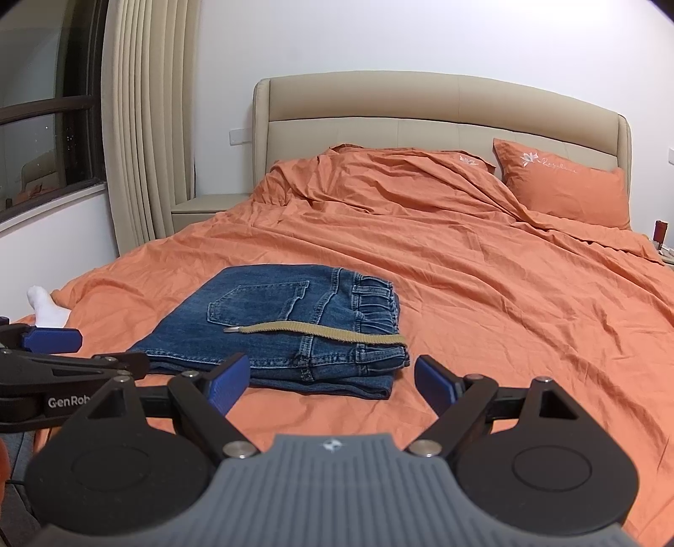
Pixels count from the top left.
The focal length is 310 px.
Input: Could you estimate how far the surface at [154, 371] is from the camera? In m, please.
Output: 0.335m
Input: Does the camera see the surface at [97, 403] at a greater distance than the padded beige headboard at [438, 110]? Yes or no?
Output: No
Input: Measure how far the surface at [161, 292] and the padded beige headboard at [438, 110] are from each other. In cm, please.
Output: 134.6cm
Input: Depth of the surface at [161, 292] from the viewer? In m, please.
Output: 0.528m
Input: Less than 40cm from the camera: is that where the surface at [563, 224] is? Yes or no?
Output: No
